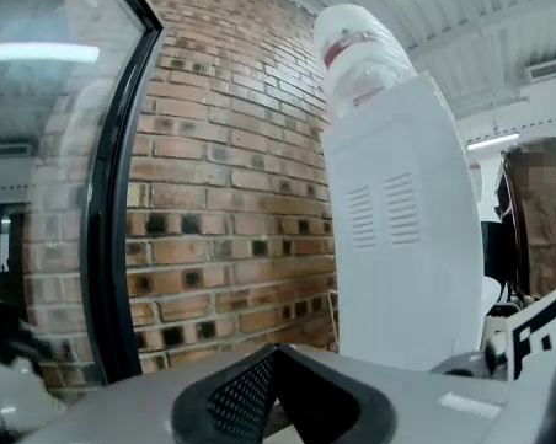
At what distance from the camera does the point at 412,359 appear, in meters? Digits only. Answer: 0.226
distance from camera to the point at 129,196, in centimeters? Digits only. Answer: 32.3
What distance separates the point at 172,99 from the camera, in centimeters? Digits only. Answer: 40.8
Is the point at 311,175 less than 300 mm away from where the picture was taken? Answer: Nope
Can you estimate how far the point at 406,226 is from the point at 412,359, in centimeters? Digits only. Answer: 23.2
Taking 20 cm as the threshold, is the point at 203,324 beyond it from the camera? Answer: Yep
